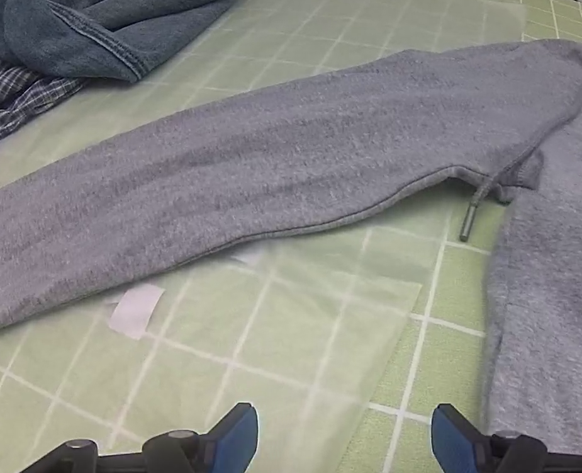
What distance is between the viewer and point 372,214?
239mm

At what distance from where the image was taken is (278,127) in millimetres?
289

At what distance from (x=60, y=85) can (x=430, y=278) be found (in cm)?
32.5

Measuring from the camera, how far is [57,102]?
34.9 centimetres

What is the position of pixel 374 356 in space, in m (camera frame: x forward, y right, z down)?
(0.194, 0.035, 0.051)

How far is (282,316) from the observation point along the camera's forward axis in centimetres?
21.0

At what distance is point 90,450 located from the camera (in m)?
0.085

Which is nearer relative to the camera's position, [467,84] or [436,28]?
[467,84]

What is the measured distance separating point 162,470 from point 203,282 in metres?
0.148

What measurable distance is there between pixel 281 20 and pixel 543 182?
0.279 meters

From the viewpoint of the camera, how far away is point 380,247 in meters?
0.230

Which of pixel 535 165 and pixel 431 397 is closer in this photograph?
pixel 431 397

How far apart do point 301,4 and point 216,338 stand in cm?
34.9

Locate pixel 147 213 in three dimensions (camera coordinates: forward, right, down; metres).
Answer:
(0.247, -0.078, -0.014)

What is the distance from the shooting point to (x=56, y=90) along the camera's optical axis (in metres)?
0.342

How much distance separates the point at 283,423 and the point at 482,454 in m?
0.106

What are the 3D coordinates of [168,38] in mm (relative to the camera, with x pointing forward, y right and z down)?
(362, -105, -168)

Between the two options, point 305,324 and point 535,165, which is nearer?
point 305,324

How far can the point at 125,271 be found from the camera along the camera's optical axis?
224mm

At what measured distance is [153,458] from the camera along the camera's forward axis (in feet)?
0.278

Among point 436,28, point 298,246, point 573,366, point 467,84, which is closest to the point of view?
point 573,366

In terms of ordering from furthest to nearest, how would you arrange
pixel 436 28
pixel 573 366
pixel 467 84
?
pixel 436 28, pixel 467 84, pixel 573 366

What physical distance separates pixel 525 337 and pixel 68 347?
0.215 m
